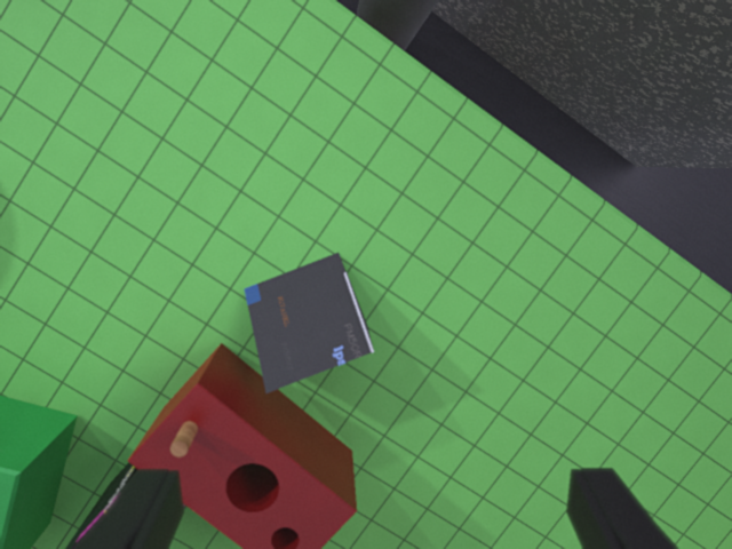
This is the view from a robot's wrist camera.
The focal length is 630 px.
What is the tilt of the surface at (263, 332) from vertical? Approx. 41 degrees
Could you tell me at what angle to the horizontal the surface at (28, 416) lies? Approx. 90 degrees
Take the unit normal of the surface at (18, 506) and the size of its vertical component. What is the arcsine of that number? Approx. 0 degrees
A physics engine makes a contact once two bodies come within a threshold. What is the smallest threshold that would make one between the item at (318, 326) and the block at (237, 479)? Approx. 0.3 inches
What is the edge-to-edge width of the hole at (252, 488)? Approx. 0.8 inches
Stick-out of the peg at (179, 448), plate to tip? Approx. 0.6 inches
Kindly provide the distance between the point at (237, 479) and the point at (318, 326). Approx. 2.6 inches
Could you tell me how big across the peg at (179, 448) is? Approx. 0.2 inches
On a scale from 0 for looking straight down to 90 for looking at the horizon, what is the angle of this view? Approx. 11 degrees
